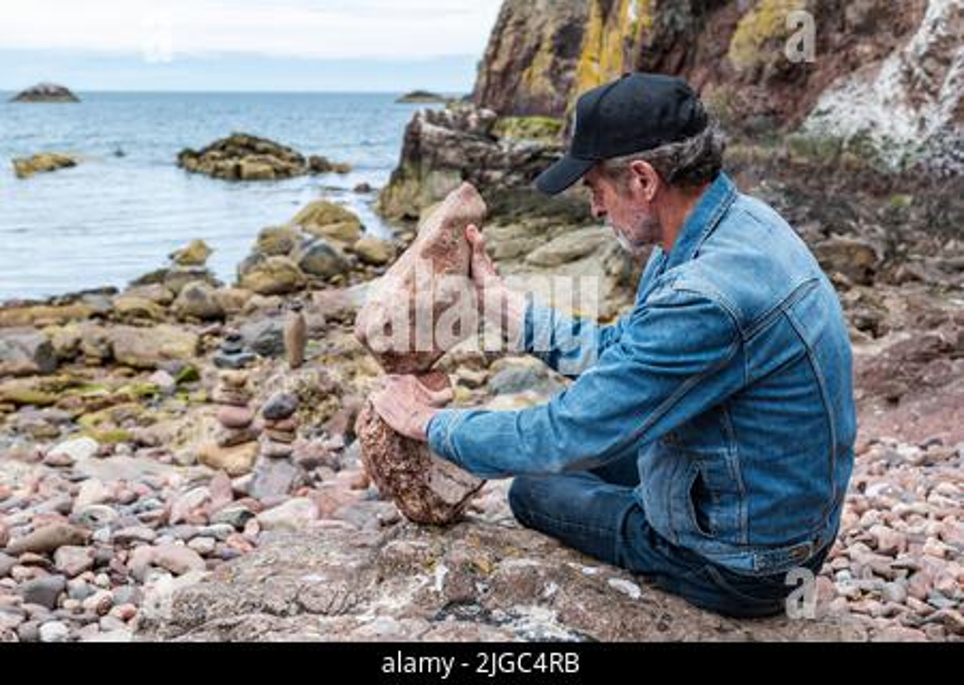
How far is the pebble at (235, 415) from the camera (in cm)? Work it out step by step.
Opposite edges: (216, 415), (253, 419)
Real size ≈ 31.9 cm
Size in pixels = √((253 − 216)² + (419 − 415)²) = 37 px
Focal length ≈ 1140 px
Depth = focal length × real size / size in pixels = 1140 × 31.9 / 37 = 982.9 cm
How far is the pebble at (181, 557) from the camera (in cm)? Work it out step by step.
Opposite edges: (151, 561), (202, 557)
Real size ≈ 27.1 cm
Size in pixels = √((202 − 151)² + (561 − 557)²) = 51 px
Depth = focal length × real size / size in pixels = 1140 × 27.1 / 51 = 605.8 cm
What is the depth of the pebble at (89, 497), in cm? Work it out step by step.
Opposite edges: (76, 495), (111, 495)
Real size ≈ 23.6 cm
Size in pixels = 111 − 76 = 35 px
Depth = focal length × real size / size in pixels = 1140 × 23.6 / 35 = 768.7 cm
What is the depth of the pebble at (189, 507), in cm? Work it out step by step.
Opposite edges: (170, 504), (209, 503)
Real size ≈ 24.1 cm
Size in pixels = √((209 − 170)² + (504 − 503)²) = 39 px
Depth = focal length × real size / size in pixels = 1140 × 24.1 / 39 = 704.5 cm
